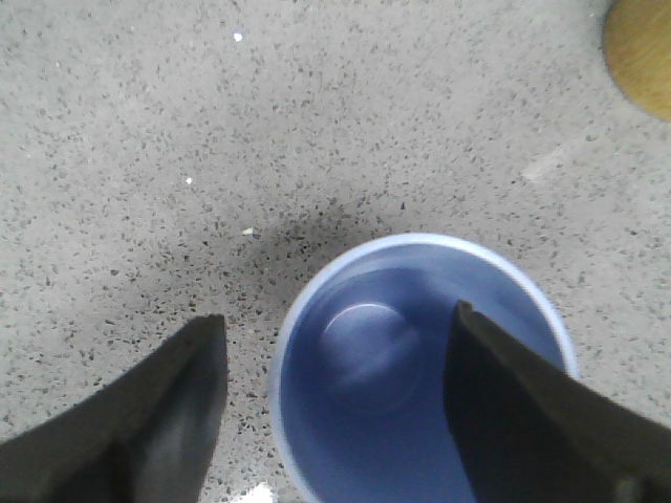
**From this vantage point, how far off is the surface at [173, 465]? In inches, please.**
3 inches

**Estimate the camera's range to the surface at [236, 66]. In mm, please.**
248 millimeters

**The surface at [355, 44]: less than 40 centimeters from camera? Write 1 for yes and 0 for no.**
1

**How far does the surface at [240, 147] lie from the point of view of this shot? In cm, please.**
24 centimeters

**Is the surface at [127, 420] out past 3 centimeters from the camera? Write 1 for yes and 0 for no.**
1

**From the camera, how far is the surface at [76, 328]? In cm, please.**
22 centimeters

